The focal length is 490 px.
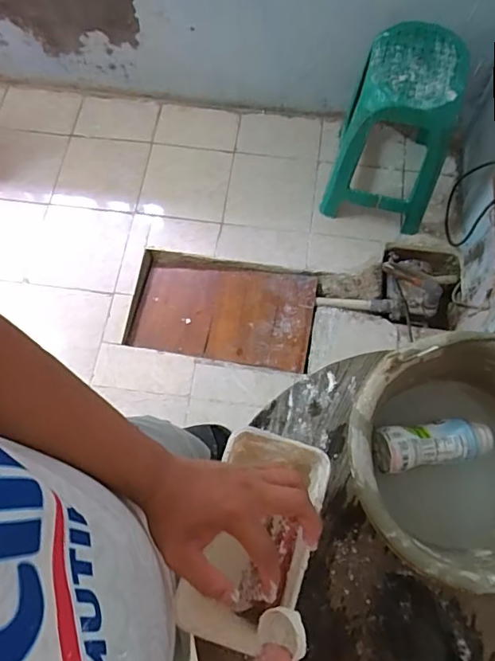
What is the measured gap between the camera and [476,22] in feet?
4.51

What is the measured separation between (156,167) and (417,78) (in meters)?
0.89

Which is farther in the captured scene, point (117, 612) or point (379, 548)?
point (379, 548)

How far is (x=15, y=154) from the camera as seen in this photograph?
1797 millimetres

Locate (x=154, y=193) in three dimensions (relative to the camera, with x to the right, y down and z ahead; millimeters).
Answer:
(-319, -472, 1677)

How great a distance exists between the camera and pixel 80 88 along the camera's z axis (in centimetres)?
182.4

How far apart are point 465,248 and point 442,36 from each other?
60.0 centimetres

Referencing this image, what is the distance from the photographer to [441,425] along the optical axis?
577 millimetres

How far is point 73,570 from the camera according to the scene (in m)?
0.28

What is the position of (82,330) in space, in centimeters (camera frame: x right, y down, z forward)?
(-51.9, -0.1, 153.3)

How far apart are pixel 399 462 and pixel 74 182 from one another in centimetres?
159.5

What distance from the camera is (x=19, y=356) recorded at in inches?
14.57

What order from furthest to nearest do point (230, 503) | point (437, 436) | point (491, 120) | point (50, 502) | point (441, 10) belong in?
1. point (491, 120)
2. point (441, 10)
3. point (437, 436)
4. point (230, 503)
5. point (50, 502)

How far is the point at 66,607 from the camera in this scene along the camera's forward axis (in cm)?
26.2

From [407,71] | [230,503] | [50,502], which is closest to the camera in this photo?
[50,502]

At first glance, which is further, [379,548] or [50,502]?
[379,548]

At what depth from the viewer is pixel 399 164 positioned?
5.619 ft

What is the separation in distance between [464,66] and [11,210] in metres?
1.49

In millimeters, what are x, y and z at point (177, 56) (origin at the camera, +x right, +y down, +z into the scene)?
(-234, -912, 1620)

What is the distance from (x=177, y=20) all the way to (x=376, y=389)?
145.6 cm

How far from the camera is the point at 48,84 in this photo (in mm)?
1825

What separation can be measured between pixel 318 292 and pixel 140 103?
963 millimetres
